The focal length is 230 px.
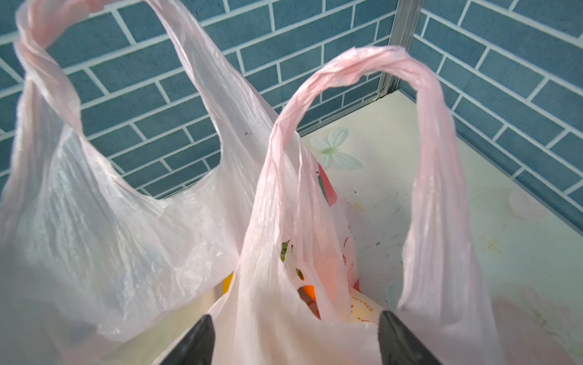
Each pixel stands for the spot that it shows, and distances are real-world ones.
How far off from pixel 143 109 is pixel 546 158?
0.648 meters

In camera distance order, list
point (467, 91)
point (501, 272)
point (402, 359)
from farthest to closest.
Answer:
1. point (467, 91)
2. point (501, 272)
3. point (402, 359)

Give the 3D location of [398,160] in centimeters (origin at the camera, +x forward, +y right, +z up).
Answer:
(43.7, 20.5, 3.8)

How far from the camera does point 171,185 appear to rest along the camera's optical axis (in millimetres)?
473

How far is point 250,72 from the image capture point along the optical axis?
0.395m

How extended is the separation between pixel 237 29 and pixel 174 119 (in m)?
0.167

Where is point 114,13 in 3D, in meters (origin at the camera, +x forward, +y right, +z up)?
(0.267, -0.200, 0.178)

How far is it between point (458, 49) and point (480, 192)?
24.6 centimetres

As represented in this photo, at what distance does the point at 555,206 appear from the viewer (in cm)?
38.1

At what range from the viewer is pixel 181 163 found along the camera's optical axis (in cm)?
45.2

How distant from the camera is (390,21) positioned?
47.3cm

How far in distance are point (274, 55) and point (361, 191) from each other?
10.42 inches

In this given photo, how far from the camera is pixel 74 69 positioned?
11.13 inches

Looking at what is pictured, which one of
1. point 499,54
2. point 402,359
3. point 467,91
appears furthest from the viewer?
point 467,91

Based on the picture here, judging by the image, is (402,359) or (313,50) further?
(313,50)

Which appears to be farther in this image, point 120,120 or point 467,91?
point 467,91

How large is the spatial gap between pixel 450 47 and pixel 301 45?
0.282 m

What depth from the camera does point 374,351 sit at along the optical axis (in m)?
0.115

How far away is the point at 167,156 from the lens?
427 millimetres

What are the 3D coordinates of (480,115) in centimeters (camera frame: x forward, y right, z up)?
(43.8, 35.8, 12.0)

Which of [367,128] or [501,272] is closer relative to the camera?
[501,272]

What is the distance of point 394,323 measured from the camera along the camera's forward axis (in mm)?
82

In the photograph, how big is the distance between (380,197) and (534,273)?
225 millimetres
